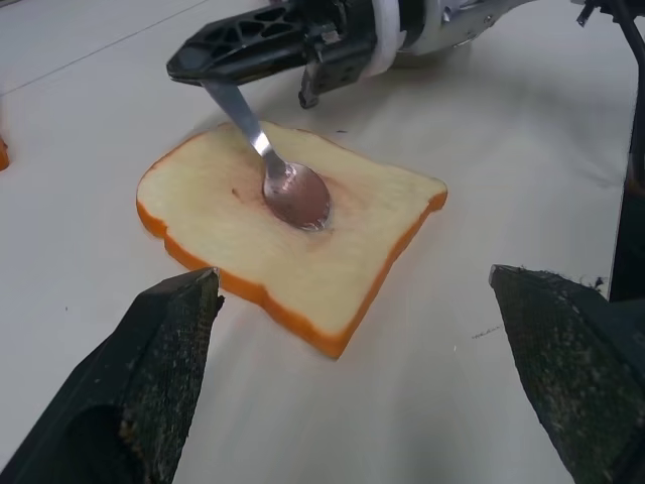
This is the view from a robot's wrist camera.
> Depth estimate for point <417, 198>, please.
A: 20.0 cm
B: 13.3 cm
A
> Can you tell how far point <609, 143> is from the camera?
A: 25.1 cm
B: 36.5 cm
A
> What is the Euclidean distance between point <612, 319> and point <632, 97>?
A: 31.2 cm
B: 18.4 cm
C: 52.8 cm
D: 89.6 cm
A
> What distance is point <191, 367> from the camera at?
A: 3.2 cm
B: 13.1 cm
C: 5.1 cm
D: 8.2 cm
D
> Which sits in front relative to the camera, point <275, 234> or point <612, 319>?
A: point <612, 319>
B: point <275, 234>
A
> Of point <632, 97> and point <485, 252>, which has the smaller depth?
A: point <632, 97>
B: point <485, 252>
B
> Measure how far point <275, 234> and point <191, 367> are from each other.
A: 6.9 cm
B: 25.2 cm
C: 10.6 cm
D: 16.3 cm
C
